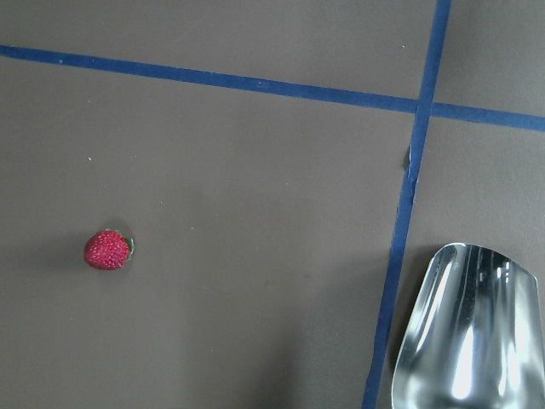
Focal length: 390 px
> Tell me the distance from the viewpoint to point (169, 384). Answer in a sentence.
The photo places point (169, 384) at a depth of 31.7 cm.
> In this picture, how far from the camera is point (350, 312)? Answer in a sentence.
The photo places point (350, 312) at a depth of 29.8 cm.
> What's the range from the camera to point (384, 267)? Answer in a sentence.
From the lens, point (384, 267) is about 29.4 cm away.
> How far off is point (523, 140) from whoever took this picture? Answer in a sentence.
The photo places point (523, 140) at a depth of 28.0 cm.
